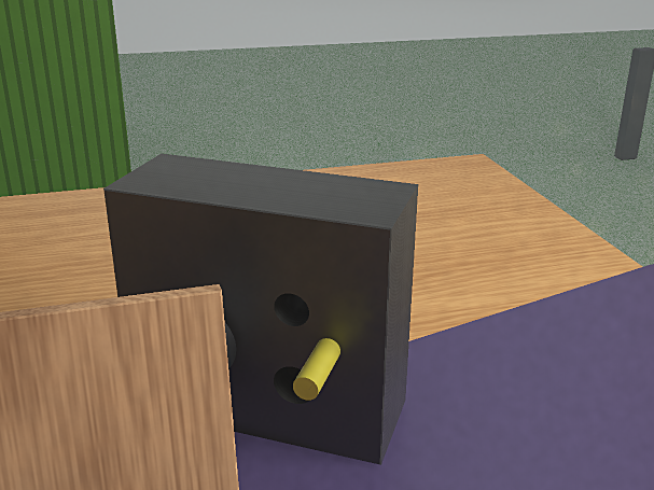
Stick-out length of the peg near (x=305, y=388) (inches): 1
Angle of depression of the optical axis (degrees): 26
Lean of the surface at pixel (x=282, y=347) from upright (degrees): 0
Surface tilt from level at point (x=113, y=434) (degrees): 79
